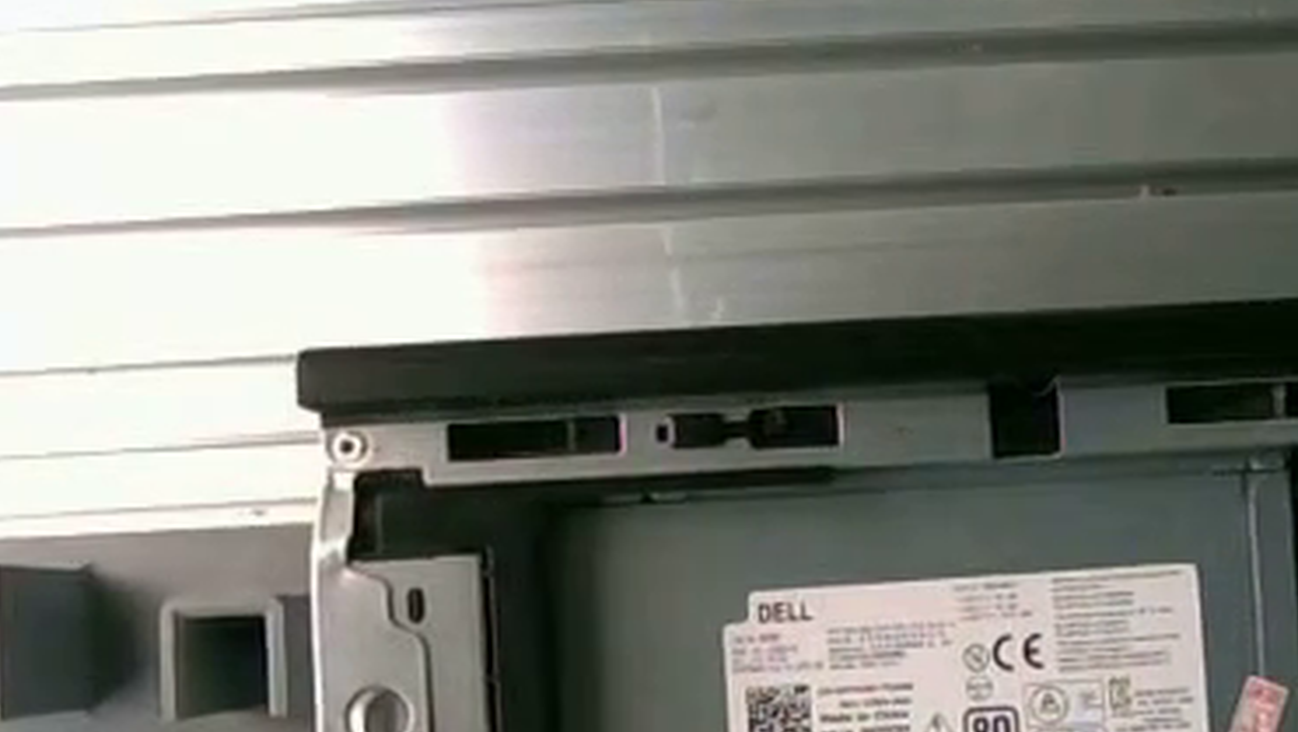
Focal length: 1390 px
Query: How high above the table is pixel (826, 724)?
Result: Around 6.0 in
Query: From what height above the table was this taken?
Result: Around 14.9 in
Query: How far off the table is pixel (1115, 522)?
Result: Around 6.1 in
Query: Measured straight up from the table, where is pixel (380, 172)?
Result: Around 0.0 in
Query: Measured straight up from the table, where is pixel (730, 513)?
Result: Around 6.1 in
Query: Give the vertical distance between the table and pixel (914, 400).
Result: Around 6.5 in
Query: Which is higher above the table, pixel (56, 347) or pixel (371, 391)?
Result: Pixel (371, 391)
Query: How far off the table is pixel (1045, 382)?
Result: Around 6.4 in
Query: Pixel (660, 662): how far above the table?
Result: Around 6.1 in
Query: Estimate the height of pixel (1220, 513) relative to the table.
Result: Around 6.1 in
